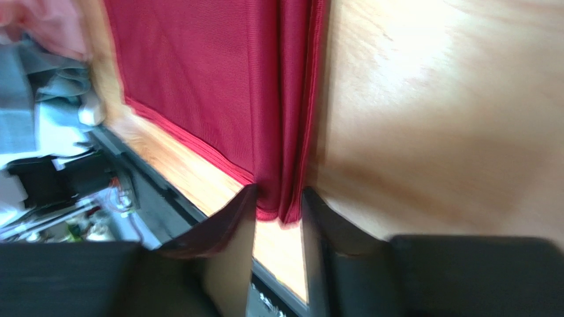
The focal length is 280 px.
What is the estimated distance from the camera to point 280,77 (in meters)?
0.13

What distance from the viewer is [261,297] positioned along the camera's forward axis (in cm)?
25.3

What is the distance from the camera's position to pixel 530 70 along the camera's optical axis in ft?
0.24

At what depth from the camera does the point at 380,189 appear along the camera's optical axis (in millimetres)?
122

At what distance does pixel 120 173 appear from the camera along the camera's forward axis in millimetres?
441

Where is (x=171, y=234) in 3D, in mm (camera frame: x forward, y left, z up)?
(388, 146, -106)

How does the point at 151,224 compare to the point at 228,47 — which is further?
the point at 151,224

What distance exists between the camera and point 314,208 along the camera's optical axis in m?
0.11

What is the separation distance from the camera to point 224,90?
0.17 m

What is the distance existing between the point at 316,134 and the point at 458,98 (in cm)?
6.2

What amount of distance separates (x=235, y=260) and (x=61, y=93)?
1.286 ft

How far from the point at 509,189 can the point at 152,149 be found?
322mm

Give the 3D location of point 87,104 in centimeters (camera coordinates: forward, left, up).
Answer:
(38.4, 26.1, 7.3)

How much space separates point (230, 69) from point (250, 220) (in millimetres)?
92

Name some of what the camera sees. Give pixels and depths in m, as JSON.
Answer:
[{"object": "napkin", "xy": [198, 86], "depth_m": 0.194}]

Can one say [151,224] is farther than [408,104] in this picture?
Yes

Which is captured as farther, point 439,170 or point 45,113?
point 45,113

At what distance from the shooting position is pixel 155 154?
32.4 cm
